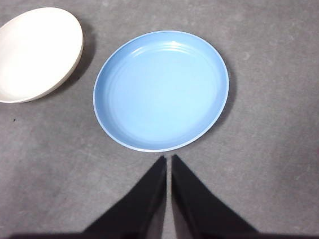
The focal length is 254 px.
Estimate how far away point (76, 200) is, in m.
0.344
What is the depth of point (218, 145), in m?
0.343
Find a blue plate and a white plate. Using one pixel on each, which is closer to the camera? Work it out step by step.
Blue plate: at (161, 90), depth ≈ 39.1 cm
White plate: at (31, 53), depth ≈ 45.5 cm
Depths: 39.1 < 45.5
Closer: blue plate
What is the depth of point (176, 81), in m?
0.392
